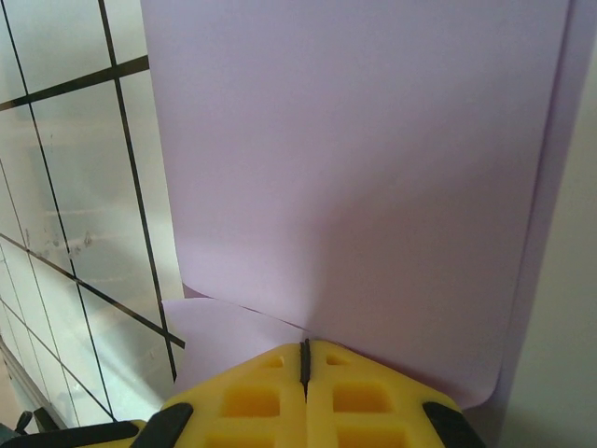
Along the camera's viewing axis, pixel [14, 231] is 290 millimeters out.
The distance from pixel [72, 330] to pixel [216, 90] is 235 millimeters.
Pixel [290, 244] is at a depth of 89 millimeters.
